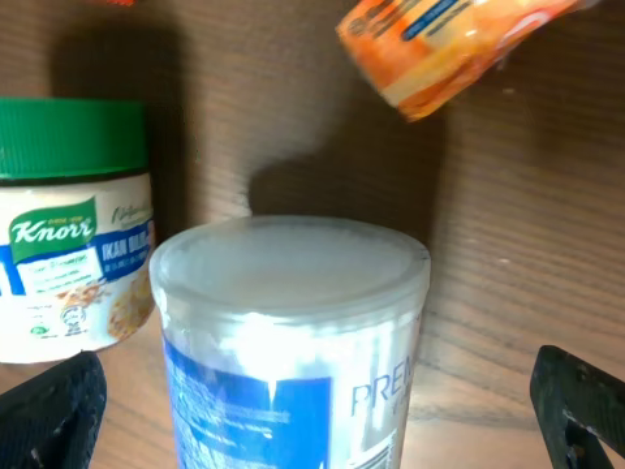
Tell me if the spot at (469, 28) is nearer to the camera than 0.2 m. Write 1 for yes and 0 for no.
Answer:
1
How far are the spot at (567, 95) and the spot at (580, 31) from each other? Roughly is fine.
Answer:
About 0.02 m apart.
Which would the camera see as farther away: the spot at (358, 353) or the spot at (580, 31)?
Answer:
The more distant is the spot at (580, 31).
